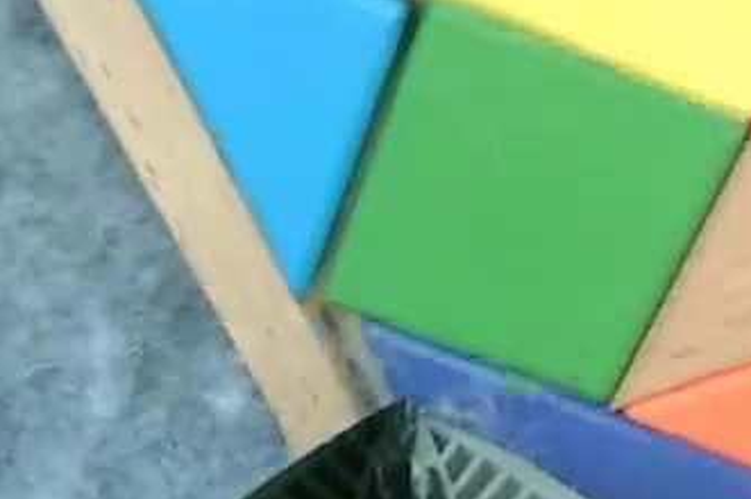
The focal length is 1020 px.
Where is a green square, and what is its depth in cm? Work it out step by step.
Position in the image: (538, 193)
Opposite edges: (376, 147), (679, 265)
Size in the image = √((679 - 376)² + (265 - 147)²) = 325 px
Actual size ≈ 3.6 cm
Distance from the camera = focal length × actual size / size in the image = 1020 × 3.6 / 325 = 11.3 cm
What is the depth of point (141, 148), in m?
0.114
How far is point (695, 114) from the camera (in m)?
0.108
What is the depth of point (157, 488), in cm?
13.4
